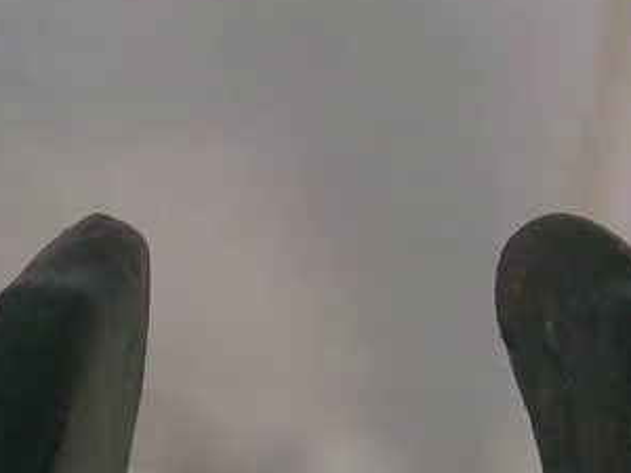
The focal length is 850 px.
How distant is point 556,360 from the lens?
0.289ft

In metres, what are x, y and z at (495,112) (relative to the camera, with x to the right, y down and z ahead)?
(0.042, -0.029, 0.203)

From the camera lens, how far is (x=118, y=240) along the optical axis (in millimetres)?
93

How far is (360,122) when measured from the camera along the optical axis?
210mm

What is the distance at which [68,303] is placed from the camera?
0.07 m

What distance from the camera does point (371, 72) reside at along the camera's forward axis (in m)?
0.20

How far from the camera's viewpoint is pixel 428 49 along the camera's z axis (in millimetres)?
188

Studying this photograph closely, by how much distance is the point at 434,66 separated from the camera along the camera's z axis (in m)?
0.19

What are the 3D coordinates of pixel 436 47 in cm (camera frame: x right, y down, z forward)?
(2.6, -4.2, 18.8)

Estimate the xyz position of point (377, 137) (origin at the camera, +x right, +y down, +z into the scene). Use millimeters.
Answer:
(15, -25, 214)

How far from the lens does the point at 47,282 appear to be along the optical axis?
75 mm

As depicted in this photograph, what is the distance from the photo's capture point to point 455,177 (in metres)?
0.22
